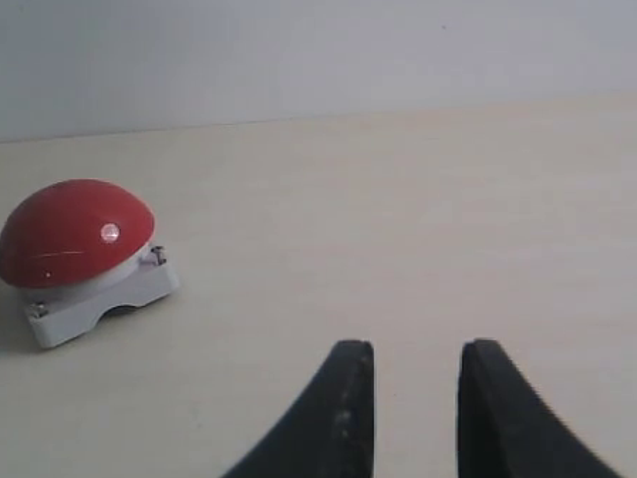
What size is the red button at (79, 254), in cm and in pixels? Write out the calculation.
Actual size ≈ 8.7 cm
Edge pixels: (48, 185), (106, 312)
Apparent size = √((106 − 48)² + (312 − 185)²) = 140 px
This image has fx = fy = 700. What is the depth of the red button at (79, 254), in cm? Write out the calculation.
Distance from the camera = focal length × actual size / apparent size = 700 × 8.7 / 140 = 43.5 cm
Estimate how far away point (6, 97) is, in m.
0.666
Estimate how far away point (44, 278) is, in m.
0.404
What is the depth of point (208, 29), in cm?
64.4
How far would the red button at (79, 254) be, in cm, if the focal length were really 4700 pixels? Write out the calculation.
Distance from the camera = focal length × actual size / apparent size = 4700 × 8.7 / 140 = 292.1 cm
